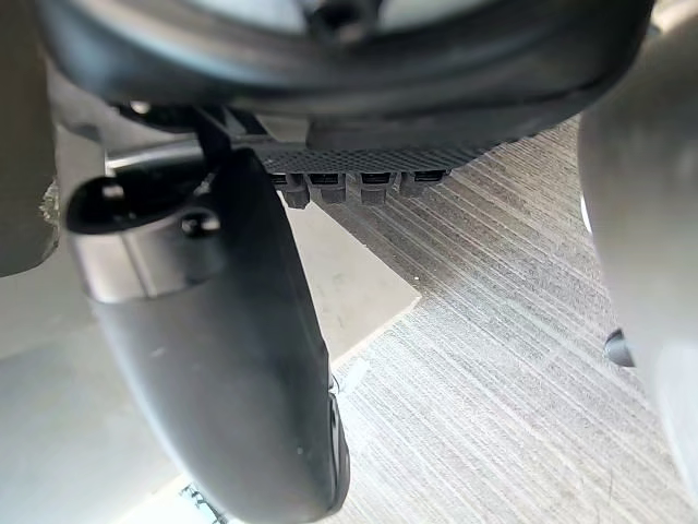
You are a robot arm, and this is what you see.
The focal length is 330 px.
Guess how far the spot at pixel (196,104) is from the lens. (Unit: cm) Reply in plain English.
The spot at pixel (196,104) lies at roughly 5 cm from the camera.
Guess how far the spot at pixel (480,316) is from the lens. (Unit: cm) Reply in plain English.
The spot at pixel (480,316) lies at roughly 65 cm from the camera.
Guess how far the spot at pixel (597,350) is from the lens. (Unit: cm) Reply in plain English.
The spot at pixel (597,350) lies at roughly 54 cm from the camera.
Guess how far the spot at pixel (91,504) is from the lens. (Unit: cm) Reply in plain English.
The spot at pixel (91,504) lies at roughly 27 cm from the camera.
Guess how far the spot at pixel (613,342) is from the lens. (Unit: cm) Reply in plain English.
The spot at pixel (613,342) lies at roughly 52 cm from the camera.
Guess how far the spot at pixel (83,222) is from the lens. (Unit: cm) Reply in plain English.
The spot at pixel (83,222) lies at roughly 5 cm from the camera.
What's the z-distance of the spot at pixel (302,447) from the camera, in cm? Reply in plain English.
The spot at pixel (302,447) appears at a camera distance of 7 cm.
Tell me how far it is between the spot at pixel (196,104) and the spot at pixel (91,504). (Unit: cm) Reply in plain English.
The actual distance between the spot at pixel (196,104) and the spot at pixel (91,504) is close to 37 cm.
